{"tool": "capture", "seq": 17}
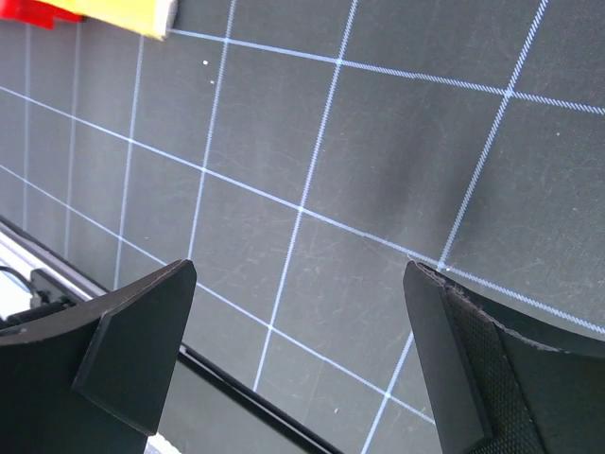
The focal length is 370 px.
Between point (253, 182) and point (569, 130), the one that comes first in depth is point (569, 130).
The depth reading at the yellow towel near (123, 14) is 32 centimetres.
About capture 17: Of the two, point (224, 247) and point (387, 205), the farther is point (224, 247).
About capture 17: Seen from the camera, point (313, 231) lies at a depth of 28 centimetres.
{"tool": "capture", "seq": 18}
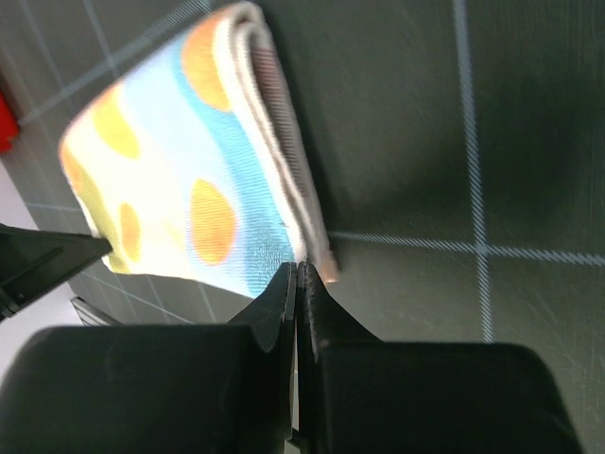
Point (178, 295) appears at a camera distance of 33 centimetres.
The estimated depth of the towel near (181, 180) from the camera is 20 centimetres.
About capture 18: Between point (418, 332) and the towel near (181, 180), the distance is 14 centimetres.
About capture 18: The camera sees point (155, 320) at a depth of 42 centimetres.
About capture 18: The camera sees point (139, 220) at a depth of 26 centimetres.
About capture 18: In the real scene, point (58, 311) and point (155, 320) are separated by 46 centimetres, point to point.
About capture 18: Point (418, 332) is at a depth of 16 centimetres.
